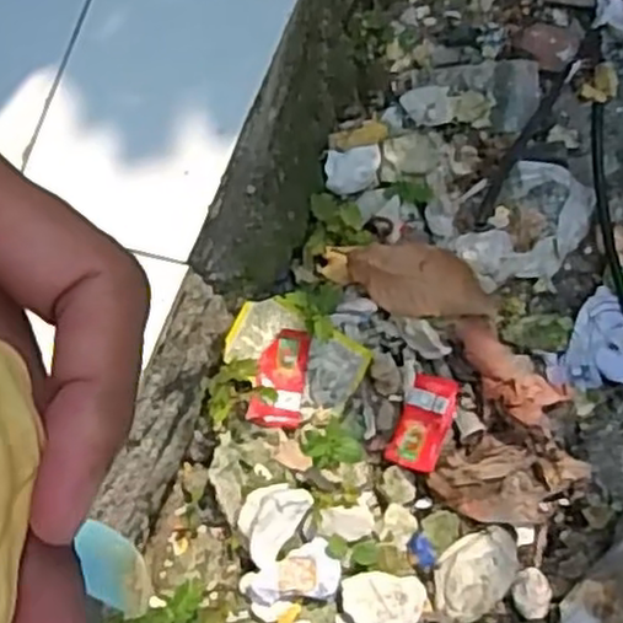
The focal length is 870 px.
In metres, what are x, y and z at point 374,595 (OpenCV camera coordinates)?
(0.039, 0.175, 0.547)

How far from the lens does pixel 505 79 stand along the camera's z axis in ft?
2.196

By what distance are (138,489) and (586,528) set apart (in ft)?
0.983

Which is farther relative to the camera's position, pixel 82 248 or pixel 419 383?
pixel 419 383

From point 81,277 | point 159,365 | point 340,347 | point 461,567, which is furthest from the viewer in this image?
point 340,347

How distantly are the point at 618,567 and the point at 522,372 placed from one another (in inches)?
5.30

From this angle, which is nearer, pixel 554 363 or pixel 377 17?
pixel 554 363

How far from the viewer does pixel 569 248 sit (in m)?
0.628

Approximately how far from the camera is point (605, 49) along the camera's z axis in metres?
0.678

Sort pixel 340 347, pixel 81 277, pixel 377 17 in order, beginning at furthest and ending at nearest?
pixel 377 17 > pixel 340 347 > pixel 81 277

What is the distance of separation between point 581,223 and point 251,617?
35.6 cm

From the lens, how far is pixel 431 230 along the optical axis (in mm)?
621

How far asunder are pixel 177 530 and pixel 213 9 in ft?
1.068

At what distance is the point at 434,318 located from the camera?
1.965 feet

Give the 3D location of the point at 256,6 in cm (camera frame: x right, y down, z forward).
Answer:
(-3.2, -17.8, 50.1)

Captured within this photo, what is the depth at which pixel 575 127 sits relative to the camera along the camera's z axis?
666mm

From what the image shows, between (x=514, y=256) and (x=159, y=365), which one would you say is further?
(x=514, y=256)

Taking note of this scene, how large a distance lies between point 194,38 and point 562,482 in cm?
36.5

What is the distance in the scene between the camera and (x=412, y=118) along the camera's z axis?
0.664 metres

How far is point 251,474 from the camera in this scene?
0.580 metres

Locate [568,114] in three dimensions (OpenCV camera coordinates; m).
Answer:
(0.203, -0.156, 0.673)

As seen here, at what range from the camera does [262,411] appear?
0.586 m

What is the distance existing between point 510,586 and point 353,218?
0.266m
